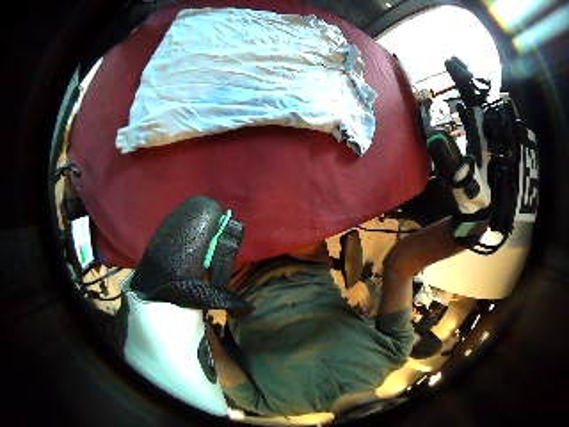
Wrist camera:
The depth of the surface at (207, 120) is 18.2 cm.
